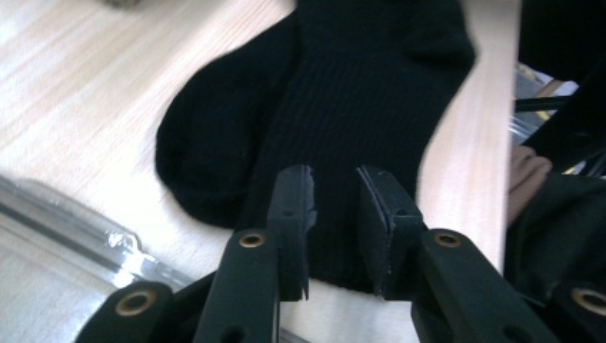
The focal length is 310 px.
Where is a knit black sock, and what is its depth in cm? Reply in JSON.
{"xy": [210, 130], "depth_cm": 10.0}
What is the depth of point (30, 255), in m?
0.090
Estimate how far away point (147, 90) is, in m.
0.124
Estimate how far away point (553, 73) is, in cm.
125.0
